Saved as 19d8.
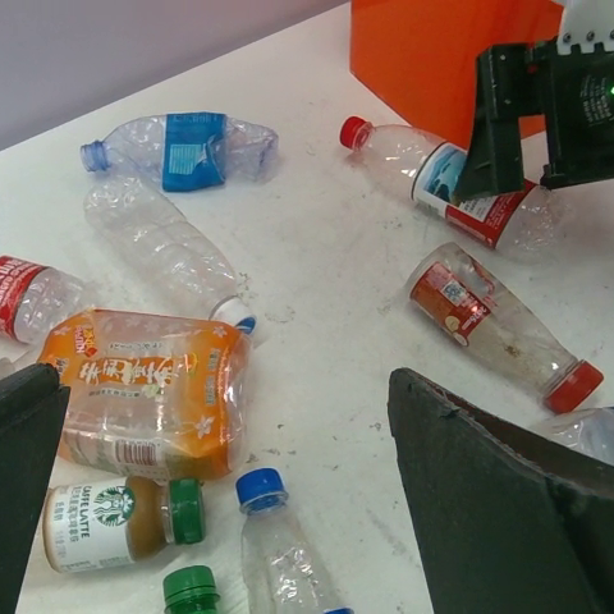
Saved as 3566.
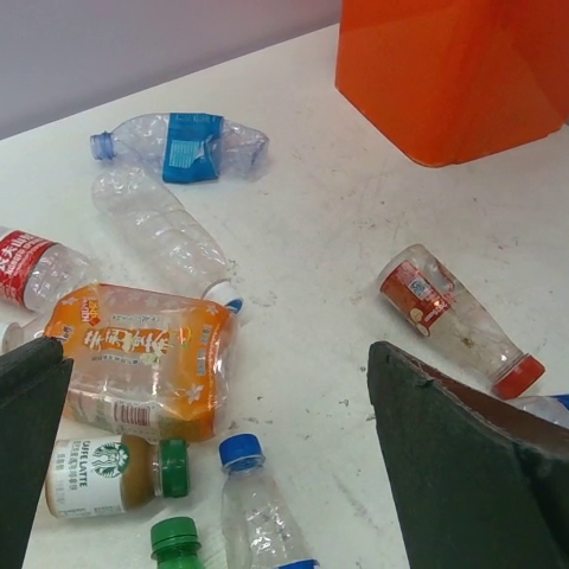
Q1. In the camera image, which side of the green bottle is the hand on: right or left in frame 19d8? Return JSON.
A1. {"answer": "right"}

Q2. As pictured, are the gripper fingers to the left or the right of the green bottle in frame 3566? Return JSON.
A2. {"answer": "right"}

